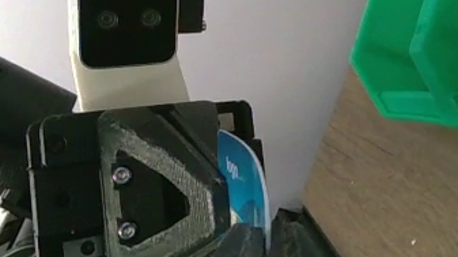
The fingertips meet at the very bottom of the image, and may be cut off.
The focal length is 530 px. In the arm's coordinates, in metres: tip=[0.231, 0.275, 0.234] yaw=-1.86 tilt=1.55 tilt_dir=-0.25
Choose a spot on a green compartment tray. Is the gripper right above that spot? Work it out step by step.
Green compartment tray: pixel (453, 50)
Spot straight below the gripper: right of the image
Error right in the image ≈ -0.029 m
Error up in the image ≈ 0.261 m
Image right, in the arm's axes = (cos(yaw), sin(yaw)) = (cos(-1.86), sin(-1.86)) = (-0.285, -0.958)
Image up, in the arm's axes = (-sin(yaw), cos(yaw)) = (0.958, -0.285)
Move = error right · image right + error up · image up = -0.029 · (-0.285, -0.958) + 0.261 · (0.958, -0.285) = (0.258, -0.047) m
New position = tip + move = (0.231, 0.275) + (0.258, -0.047) = (0.489, 0.228) m
Distance to move = √(0.258² + (-0.047)²) = 0.262 m
Lined up (within 0.02 m)? 0.262 ≥ 0.02, so no
